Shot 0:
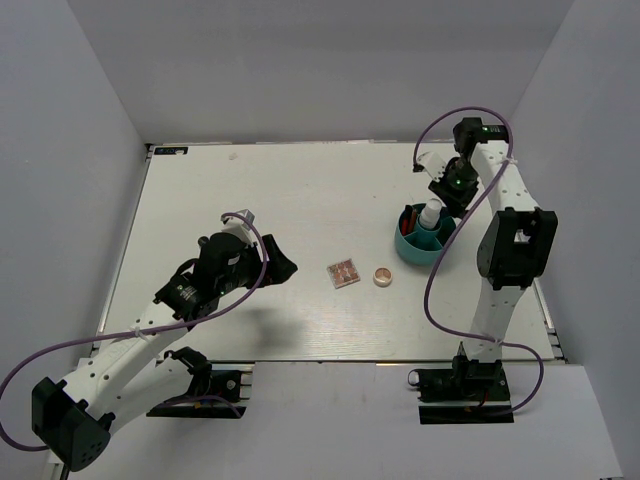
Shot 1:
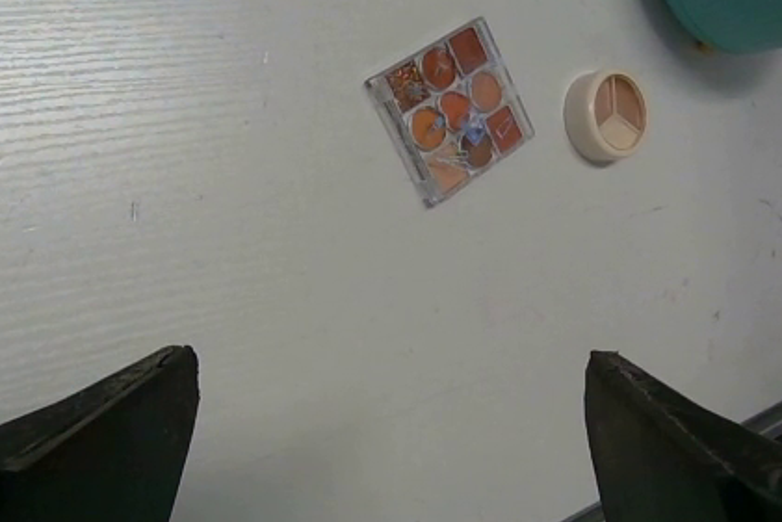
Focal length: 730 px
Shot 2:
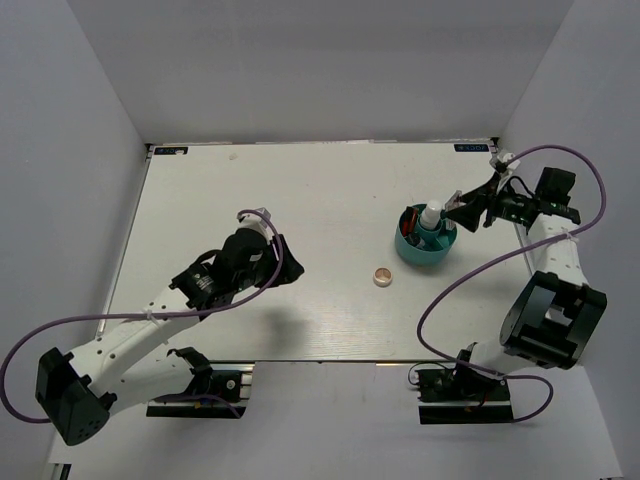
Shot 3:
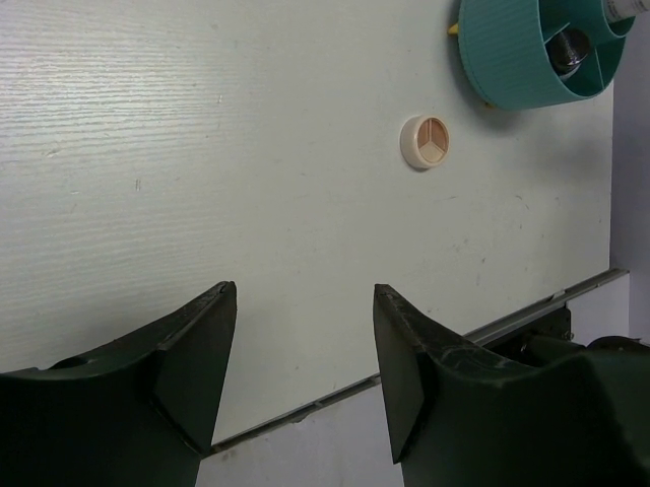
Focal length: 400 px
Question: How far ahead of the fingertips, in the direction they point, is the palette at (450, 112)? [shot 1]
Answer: 202 mm

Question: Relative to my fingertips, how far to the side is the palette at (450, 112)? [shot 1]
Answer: right by 22 mm

